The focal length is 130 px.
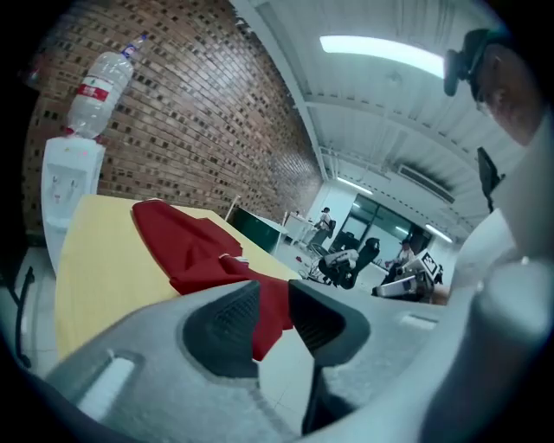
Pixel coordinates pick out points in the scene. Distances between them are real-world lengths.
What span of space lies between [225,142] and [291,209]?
2562 millimetres

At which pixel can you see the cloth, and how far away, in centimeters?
(187,241), 29.1 centimeters

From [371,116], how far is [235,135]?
1950mm

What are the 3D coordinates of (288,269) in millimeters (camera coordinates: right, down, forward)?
(46, 204, 506)

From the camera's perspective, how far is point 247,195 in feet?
6.09

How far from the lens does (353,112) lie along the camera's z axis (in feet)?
5.05

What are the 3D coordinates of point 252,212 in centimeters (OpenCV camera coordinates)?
(-41.6, -10.8, 215.7)

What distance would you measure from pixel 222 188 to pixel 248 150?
566 millimetres

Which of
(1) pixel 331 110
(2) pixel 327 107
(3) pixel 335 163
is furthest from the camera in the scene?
(3) pixel 335 163

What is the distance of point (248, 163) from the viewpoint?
1.58m

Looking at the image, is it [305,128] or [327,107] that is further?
[305,128]

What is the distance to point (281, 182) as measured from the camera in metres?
2.47

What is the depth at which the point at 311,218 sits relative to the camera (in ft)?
15.91

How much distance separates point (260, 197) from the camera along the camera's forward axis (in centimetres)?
216.5

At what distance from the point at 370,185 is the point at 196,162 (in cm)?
495.1

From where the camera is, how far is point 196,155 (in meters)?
1.02

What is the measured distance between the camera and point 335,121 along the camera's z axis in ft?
7.11

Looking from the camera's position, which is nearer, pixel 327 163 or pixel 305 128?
pixel 305 128
